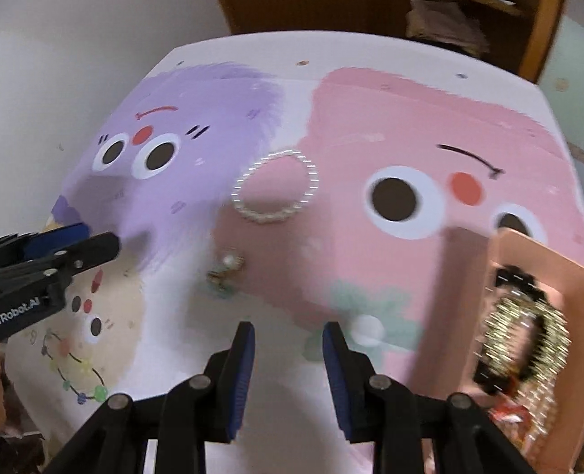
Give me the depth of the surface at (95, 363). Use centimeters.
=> ~18.6 cm
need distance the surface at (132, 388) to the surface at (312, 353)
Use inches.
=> ~6.0 in
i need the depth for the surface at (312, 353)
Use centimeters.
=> ~16.9 cm
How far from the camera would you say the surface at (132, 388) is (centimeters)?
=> ~17.3 cm
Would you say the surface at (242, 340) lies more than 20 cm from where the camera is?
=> Nope
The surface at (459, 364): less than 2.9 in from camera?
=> Nope
